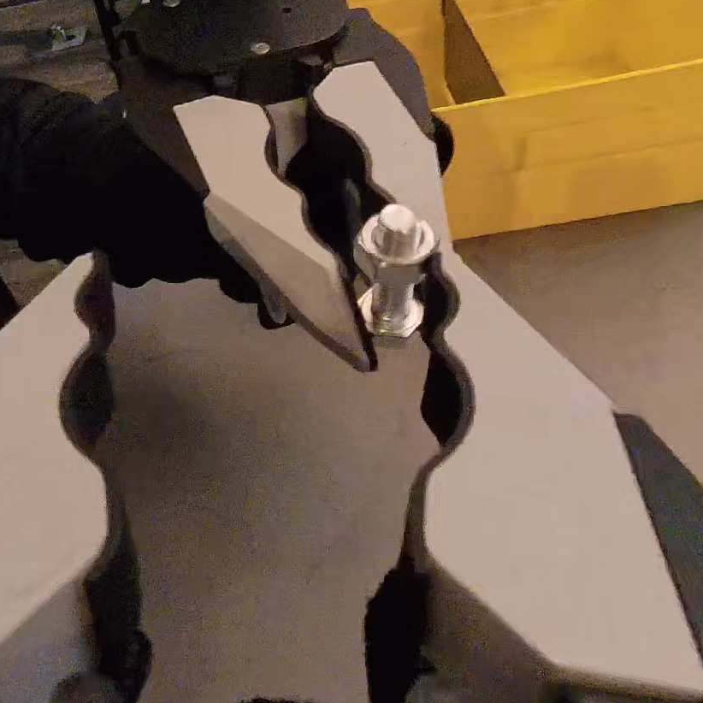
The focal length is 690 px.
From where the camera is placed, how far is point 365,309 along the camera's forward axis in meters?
0.172

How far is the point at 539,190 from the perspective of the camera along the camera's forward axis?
412 mm

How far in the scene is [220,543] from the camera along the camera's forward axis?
31.9 centimetres

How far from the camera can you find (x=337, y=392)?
14.54 inches

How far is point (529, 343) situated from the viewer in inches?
4.25

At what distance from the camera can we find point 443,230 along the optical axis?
7.22 inches
